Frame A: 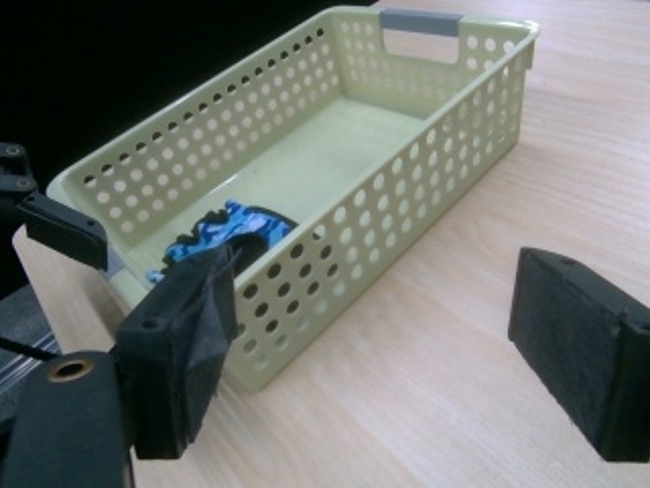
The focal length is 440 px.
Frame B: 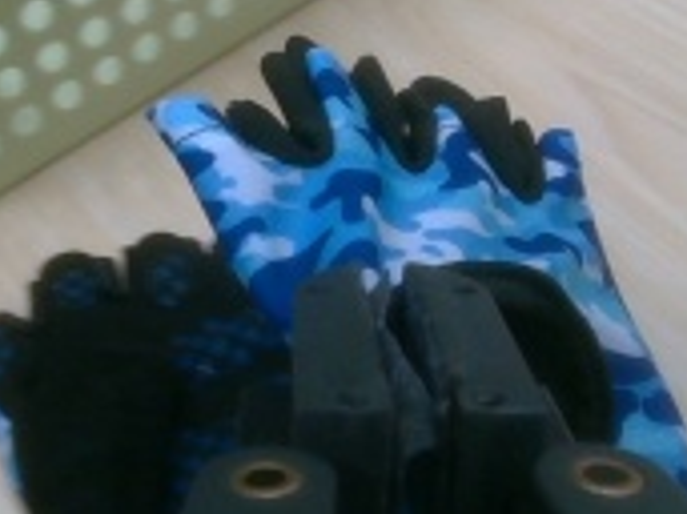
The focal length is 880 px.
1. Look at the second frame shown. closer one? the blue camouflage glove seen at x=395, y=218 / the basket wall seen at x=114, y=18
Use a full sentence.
Of the blue camouflage glove seen at x=395, y=218 and the basket wall seen at x=114, y=18, the camera is closer to the blue camouflage glove.
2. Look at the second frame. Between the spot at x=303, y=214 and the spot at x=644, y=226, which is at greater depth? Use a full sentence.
Of the spot at x=303, y=214 and the spot at x=644, y=226, the one sitting further away is the spot at x=644, y=226.
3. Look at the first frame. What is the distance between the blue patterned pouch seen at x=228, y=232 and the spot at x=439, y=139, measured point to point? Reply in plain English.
Straight-line distance, the blue patterned pouch seen at x=228, y=232 to the spot at x=439, y=139: 6.2 inches.
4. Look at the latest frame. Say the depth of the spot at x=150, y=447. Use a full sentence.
The distance between the lens and the spot at x=150, y=447 is 8.3 inches.
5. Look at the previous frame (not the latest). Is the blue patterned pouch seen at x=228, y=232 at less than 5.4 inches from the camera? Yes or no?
no
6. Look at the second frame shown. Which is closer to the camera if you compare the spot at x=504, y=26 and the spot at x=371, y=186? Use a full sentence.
Looking at the spot at x=504, y=26 and the spot at x=371, y=186, what sits nearer the lens is the spot at x=371, y=186.
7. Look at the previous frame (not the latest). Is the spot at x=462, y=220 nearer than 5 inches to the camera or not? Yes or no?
no
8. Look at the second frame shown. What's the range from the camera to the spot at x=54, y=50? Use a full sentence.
The camera's distance to the spot at x=54, y=50 comes out to 9.8 inches.
